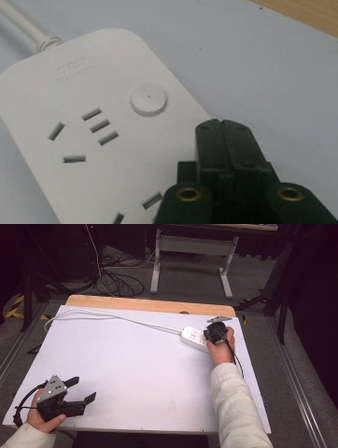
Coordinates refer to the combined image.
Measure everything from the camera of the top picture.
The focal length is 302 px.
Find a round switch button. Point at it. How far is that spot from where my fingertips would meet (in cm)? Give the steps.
Where the fingertips would meet: at (210, 144), depth ≈ 11.2 cm
Round switch button: at (148, 100), depth ≈ 12.1 cm
Forward = object depth - fingertip depth = 12.1 - 11.2 = 0.9 cm
Right of the fingertips ≈ -2.4 cm
Down from the fingertips ≈ -1.7 cm
Distance = √(forward² + right² + down²) = √(0.9² + (-2.4)² + (-1.7)²) = 3.1 cm
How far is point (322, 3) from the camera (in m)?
0.253
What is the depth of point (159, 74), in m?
0.130
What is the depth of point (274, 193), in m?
0.071
